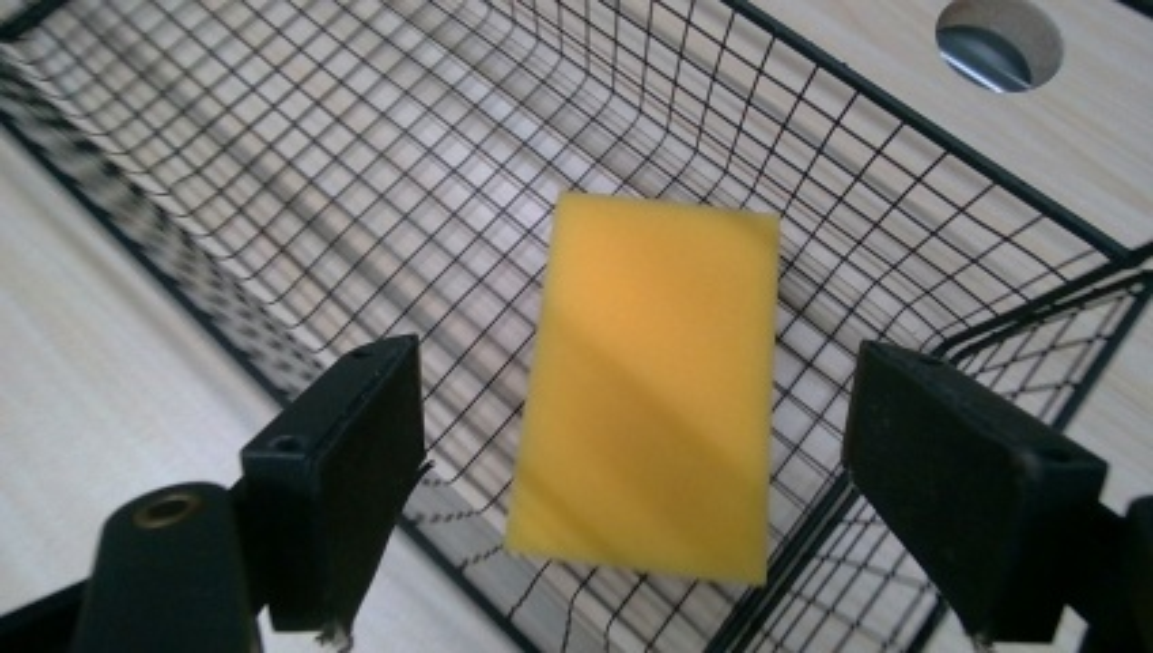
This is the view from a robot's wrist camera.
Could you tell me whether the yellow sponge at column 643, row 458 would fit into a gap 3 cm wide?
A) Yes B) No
B) No
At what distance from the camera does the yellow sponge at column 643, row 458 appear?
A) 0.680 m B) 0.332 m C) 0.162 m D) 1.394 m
C) 0.162 m
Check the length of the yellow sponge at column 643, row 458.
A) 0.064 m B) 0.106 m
B) 0.106 m
